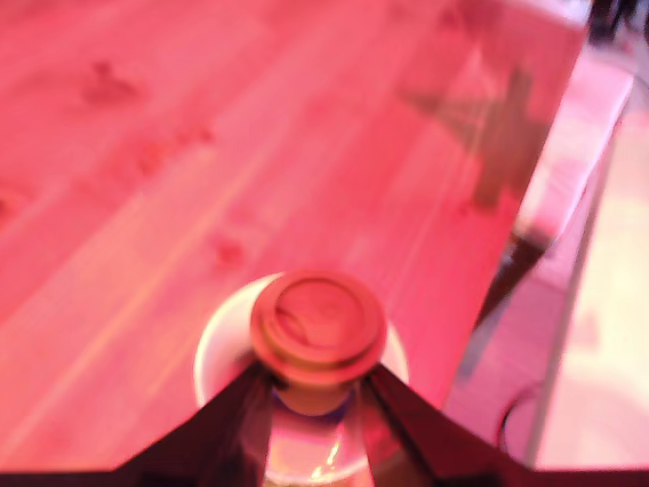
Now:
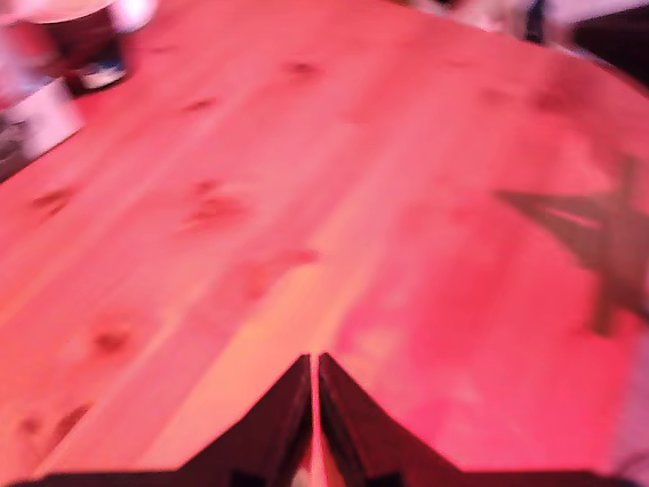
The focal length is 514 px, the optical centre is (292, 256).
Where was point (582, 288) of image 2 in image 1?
[470, 175]
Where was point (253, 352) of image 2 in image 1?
[142, 221]
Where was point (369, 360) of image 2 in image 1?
[264, 230]
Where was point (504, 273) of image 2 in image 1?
[400, 160]
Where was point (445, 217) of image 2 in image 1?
[347, 111]
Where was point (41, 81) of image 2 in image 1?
out of view
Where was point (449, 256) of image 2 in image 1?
[349, 144]
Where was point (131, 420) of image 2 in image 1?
[1, 279]
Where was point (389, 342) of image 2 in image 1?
[284, 215]
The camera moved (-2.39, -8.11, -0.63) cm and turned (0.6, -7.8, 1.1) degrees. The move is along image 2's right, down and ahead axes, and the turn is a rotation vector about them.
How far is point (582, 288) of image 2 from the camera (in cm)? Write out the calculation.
In image 1: (470, 175)
Lens distortion: small
Corrected for the turn = (470, 175) rotated by (-0.6, 7.8, -1.1) degrees = (551, 172)
Disparity in y = 172 - 288 = -116 px
Pixels from centre = 172 - 256 = -84 px
Depth = (focal length * move down - pixels from centre * move ahead) / disparity = (514 * (-8.11) - (-84) * (-0.63)) / (-116) = (-4168.54 - 52.92) / (-116) = -4221.46 / (-116) = 36.4 cm
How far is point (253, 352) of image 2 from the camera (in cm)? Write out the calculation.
In image 1: (142, 221)
Lens distortion: small
Corrected for the turn = (142, 221) rotated by (-0.6, 7.8, -1.1) degrees = (215, 230)
Disparity in y = 230 - 352 = -122 px
Pixels from centre = 230 - 256 = -26 px
Depth = (focal length * move down - pixels from centre * move ahead) / disparity = (514 * (-8.11) - (-26) * (-0.63)) / (-122) = (-4168.54 - 16.38) / (-122) = -4184.92 / (-122) = 34.3 cm
